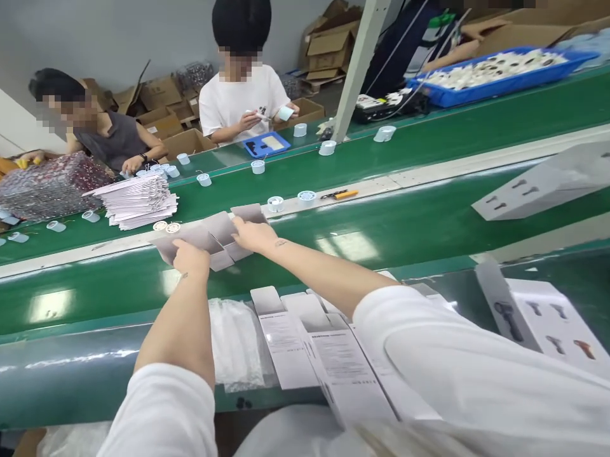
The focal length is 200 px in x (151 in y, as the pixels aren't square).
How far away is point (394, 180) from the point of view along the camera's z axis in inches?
34.80

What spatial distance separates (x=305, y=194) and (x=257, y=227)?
349 mm

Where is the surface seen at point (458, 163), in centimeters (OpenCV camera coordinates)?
(45.2, -28.2, 93.6)

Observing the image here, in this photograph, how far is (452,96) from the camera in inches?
42.44

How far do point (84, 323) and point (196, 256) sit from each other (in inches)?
21.71

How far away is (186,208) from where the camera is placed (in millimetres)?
832

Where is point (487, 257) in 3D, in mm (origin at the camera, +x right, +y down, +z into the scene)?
(403, 94, 729)

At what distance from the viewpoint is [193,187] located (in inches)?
32.22

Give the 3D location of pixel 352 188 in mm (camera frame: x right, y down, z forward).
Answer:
(144, -187, 837)

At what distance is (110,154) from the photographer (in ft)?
2.77

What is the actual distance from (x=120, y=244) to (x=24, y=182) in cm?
64.1

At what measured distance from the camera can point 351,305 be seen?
12.82 inches

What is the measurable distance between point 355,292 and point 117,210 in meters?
0.86

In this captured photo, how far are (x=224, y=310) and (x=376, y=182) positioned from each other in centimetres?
75.3

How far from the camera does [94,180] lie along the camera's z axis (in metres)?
0.68

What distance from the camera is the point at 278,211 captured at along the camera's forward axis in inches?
29.40

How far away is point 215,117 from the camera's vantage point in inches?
37.22
